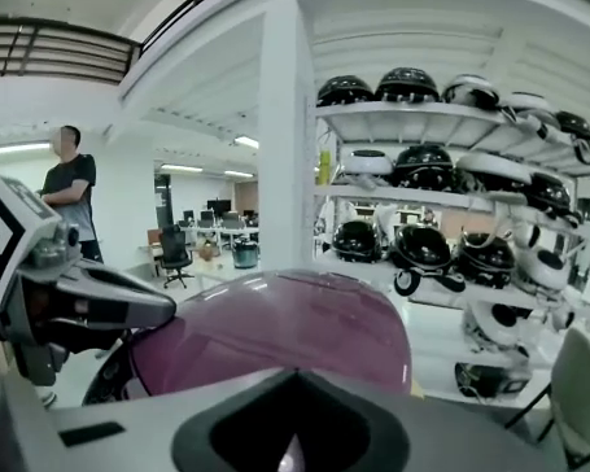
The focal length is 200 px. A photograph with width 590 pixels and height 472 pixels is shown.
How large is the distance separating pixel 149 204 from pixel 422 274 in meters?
4.50

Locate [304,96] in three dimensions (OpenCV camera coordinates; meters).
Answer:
(0.045, -0.751, 0.969)

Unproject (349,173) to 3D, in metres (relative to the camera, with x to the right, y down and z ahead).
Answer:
(0.273, -0.324, 0.975)

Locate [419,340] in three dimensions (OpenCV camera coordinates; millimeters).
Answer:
(747, 598, 934)

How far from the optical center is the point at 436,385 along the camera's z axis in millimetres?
908

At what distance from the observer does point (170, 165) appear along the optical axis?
14.523ft

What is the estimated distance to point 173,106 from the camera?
2.41 meters

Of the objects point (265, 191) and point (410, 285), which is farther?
point (265, 191)

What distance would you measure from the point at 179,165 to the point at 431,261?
556.3cm

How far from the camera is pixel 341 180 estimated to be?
3.331 ft

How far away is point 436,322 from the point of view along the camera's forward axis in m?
1.09

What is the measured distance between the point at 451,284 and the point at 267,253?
93.0 cm

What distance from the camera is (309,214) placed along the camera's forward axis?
1.07m

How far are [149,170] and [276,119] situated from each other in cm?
376.9

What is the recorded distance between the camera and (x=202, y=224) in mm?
5784

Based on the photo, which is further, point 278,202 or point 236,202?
point 236,202

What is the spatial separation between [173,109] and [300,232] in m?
3.00

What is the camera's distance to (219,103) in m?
2.53

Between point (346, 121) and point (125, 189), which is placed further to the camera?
point (125, 189)

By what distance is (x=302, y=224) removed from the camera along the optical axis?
108.0cm

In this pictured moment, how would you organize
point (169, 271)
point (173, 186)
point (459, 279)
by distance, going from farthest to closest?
point (173, 186), point (169, 271), point (459, 279)

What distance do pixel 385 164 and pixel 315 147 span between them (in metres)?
0.37

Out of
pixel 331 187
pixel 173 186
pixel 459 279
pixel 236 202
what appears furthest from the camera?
pixel 236 202
